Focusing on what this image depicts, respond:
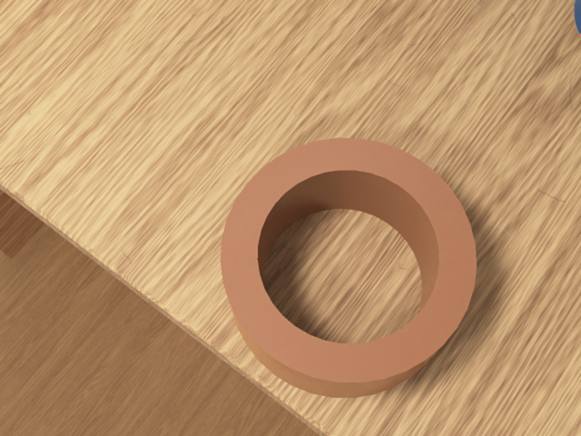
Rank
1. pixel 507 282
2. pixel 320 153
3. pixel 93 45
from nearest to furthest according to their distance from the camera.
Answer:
pixel 320 153 < pixel 507 282 < pixel 93 45

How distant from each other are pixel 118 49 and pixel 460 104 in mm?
182

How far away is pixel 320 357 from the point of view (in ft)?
1.03

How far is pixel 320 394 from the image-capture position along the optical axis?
1.164ft

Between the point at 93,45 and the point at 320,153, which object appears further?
the point at 93,45

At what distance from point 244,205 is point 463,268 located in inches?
3.76

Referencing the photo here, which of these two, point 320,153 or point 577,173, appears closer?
point 320,153

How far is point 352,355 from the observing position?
315 millimetres

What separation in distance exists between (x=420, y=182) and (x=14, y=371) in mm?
1094

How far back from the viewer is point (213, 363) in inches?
50.29

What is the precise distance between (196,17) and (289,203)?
0.13m

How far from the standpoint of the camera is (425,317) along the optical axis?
0.32m

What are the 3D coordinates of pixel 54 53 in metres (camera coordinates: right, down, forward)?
(-0.126, -0.088, 0.419)

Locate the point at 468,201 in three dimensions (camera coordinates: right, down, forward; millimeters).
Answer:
(88, -8, 389)

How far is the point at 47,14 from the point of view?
1.403 feet

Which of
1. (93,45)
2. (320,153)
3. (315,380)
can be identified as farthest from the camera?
(93,45)

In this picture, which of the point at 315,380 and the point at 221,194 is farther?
the point at 221,194

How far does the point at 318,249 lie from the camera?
1.250 feet

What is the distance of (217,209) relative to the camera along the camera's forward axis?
1.274 ft

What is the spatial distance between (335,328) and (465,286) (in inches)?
2.78

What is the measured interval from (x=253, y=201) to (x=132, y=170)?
3.43 inches

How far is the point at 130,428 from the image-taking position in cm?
124.4

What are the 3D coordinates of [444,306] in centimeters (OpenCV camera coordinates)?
(6.3, 3.6, 32.2)
